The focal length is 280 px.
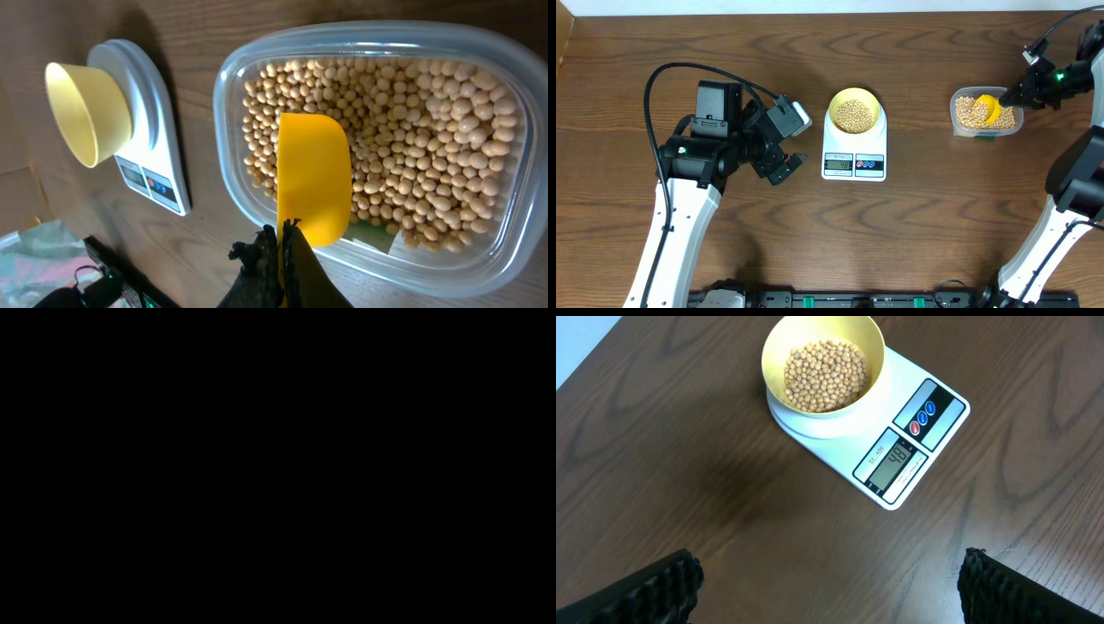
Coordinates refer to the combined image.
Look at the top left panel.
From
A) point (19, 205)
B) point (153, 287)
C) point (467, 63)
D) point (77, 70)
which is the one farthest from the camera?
point (19, 205)

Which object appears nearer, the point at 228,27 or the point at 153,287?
the point at 228,27

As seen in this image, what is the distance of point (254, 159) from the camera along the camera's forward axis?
0.191 m

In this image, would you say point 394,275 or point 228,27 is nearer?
point 394,275

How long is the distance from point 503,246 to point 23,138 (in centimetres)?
116.1

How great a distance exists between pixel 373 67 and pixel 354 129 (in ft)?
0.112

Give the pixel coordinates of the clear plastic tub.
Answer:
[369, 43]

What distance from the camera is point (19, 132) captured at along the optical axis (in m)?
0.871

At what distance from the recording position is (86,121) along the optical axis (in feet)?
1.183

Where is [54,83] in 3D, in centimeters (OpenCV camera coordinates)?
(-25.5, -8.0, 32.3)

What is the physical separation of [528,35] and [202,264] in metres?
0.424

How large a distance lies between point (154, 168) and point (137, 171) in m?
0.064

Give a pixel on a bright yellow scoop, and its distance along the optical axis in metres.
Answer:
(313, 188), 0.114 metres

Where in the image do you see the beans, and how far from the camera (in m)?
[411,129], 0.142 m

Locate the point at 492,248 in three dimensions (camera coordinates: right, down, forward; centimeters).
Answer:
(9.1, 3.9, 11.2)

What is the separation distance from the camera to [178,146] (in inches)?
13.65

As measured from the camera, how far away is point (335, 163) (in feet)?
0.391

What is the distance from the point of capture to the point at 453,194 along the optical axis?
0.440 feet

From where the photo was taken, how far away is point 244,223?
316 mm

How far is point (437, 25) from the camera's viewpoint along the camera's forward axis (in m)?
0.100
